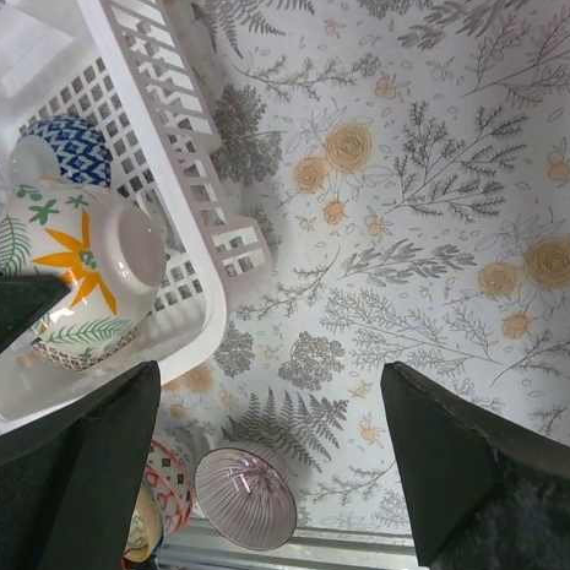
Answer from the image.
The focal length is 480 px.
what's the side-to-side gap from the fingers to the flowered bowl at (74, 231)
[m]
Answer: 0.113 meters to the left, more or less.
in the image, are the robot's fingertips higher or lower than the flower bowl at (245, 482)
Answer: In the image, the robot's fingertips appear higher than the flower bowl at (245, 482).
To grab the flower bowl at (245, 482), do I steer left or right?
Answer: The answer is left.
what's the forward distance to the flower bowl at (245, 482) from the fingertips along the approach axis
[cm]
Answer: Around 9.3 centimeters to go.
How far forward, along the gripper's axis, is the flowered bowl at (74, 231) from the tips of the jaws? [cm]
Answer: Estimated 12.3 centimeters.
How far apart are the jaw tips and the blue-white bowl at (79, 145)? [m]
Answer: Roughly 0.414 meters.
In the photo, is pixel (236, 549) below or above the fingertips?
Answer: Pixel (236, 549) appears below the fingertips in the photo.
